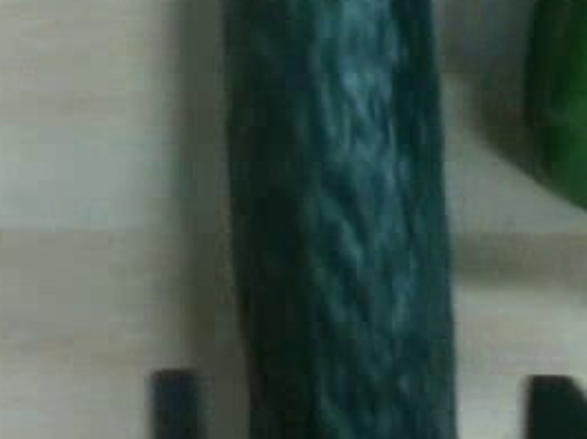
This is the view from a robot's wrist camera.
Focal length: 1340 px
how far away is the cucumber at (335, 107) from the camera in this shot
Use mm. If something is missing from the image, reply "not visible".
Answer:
203 millimetres
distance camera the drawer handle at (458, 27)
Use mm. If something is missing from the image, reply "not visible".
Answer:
not visible
